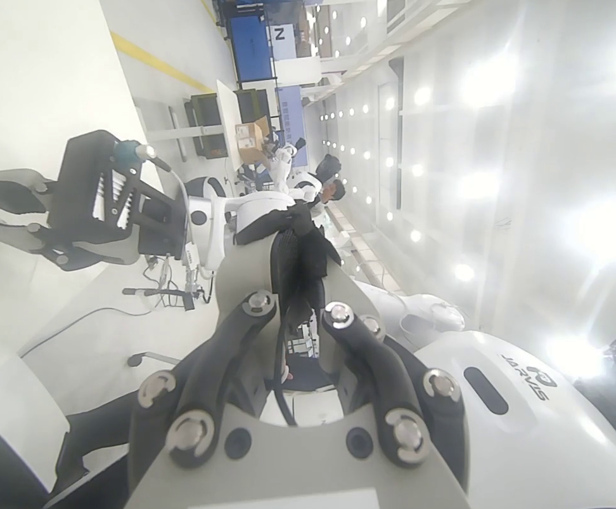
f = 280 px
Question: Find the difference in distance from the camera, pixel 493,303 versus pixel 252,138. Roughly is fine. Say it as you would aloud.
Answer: eight feet

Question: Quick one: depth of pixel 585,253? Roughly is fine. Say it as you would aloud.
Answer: twelve feet

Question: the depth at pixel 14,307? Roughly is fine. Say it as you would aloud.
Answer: one foot

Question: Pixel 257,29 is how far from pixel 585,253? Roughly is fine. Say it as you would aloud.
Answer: twenty-one feet

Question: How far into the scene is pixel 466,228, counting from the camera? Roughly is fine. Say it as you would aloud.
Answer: sixteen feet

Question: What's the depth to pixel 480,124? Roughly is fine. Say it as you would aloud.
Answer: fifteen feet

